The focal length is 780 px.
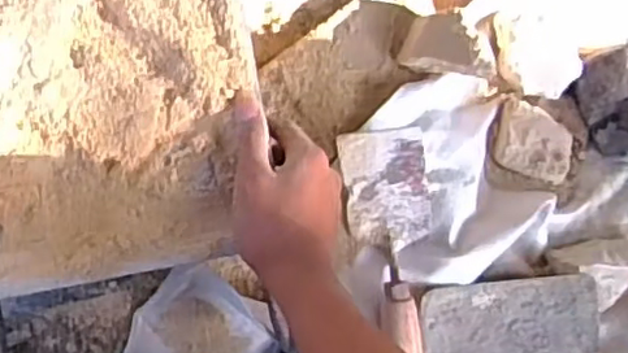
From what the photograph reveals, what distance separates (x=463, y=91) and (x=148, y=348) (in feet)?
1.177

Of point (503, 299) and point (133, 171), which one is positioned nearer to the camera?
point (133, 171)

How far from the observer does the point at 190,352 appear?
0.649 meters

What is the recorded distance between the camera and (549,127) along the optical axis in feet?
2.431

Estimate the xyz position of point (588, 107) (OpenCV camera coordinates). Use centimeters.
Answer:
(24.7, -6.4, 74.8)

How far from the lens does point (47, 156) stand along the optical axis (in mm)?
509

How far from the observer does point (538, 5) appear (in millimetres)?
720

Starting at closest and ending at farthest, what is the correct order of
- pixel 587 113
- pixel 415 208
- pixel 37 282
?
1. pixel 37 282
2. pixel 415 208
3. pixel 587 113

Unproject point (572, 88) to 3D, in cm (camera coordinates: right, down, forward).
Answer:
(23.9, -8.3, 76.5)

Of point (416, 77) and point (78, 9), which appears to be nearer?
point (78, 9)

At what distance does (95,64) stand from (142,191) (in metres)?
0.092

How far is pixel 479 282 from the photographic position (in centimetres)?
71.2

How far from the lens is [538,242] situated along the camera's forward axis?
29.23 inches

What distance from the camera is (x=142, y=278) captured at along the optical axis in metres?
0.632

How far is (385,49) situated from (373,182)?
11.9 centimetres

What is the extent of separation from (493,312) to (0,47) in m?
0.471

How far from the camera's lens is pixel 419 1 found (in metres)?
0.708

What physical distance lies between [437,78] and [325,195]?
0.212m

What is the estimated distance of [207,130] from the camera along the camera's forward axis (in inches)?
21.11

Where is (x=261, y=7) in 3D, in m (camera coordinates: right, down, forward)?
(-0.046, -0.150, 0.684)

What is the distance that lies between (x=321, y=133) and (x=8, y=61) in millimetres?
275

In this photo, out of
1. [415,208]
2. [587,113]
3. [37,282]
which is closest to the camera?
[37,282]

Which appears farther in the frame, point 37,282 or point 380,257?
point 380,257
